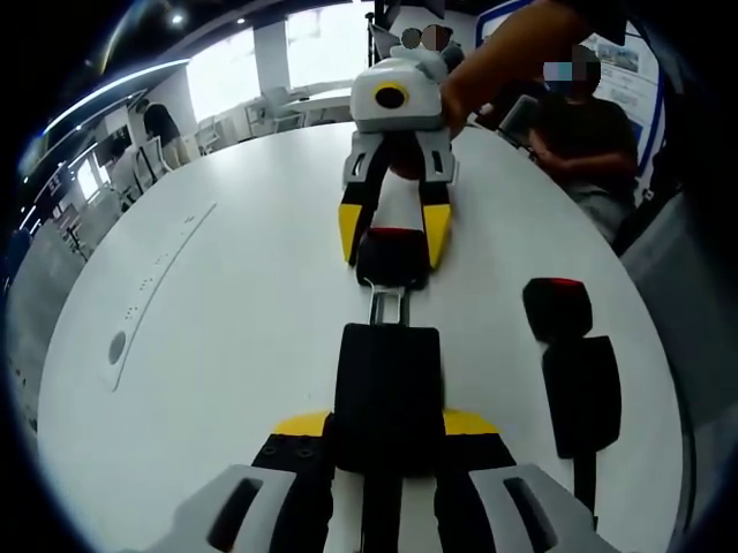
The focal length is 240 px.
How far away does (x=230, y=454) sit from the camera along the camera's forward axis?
10.2 centimetres

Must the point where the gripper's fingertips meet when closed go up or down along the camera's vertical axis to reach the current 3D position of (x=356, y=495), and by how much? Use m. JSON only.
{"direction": "down", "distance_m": 0.043}

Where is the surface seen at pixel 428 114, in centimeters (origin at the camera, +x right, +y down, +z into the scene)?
(4.0, -15.1, 16.0)

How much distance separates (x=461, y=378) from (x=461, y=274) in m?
0.084

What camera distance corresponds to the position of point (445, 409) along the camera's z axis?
4.80 inches

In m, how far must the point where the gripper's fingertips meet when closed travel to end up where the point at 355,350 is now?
0.037

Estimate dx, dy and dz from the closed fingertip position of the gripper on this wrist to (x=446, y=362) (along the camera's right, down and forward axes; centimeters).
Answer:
(3.7, -1.8, 2.4)

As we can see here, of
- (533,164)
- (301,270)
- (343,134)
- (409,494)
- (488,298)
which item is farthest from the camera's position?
(343,134)

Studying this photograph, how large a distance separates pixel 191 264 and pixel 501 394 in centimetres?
30.1

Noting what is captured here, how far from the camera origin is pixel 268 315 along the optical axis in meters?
0.164

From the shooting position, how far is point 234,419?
0.381ft

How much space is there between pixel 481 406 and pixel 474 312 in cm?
6.5

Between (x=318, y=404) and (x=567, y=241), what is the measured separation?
291 millimetres

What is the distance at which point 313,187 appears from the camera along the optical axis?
28.4 centimetres

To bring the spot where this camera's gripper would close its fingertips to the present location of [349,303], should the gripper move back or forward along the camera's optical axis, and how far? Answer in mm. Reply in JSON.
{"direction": "forward", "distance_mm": 53}

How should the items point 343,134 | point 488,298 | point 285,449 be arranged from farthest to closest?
point 343,134 → point 488,298 → point 285,449

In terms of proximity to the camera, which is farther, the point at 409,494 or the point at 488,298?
the point at 488,298

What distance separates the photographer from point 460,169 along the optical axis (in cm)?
31.3

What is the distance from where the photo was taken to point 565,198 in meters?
0.282

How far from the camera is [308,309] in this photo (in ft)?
0.547

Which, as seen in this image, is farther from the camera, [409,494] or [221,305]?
[221,305]

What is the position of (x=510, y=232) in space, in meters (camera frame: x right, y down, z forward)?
(0.133, -0.065, 0.218)

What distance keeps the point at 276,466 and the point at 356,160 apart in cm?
22.2

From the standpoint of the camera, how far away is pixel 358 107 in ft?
0.535

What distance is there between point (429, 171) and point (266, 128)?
4328 mm

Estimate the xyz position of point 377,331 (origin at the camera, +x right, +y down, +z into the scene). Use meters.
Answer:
(-0.001, 0.017, 0.113)

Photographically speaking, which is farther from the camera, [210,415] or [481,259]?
[481,259]
